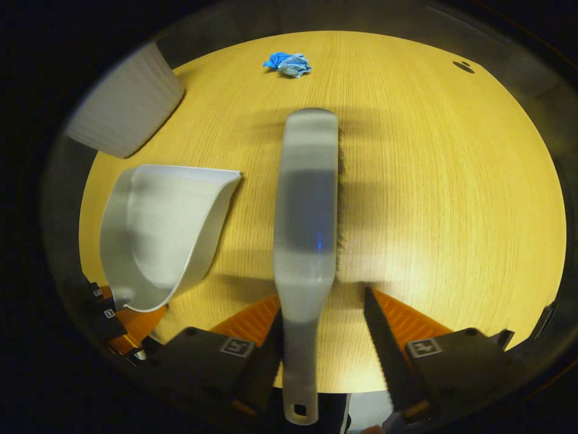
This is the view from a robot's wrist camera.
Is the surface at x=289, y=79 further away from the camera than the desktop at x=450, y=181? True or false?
true
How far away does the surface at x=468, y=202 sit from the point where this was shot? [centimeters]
12.1 centimeters
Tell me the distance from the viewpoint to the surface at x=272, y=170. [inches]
6.7 inches
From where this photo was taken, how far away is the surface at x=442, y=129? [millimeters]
137 millimeters
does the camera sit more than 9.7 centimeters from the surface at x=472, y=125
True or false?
true
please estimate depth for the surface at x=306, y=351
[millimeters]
95 millimeters
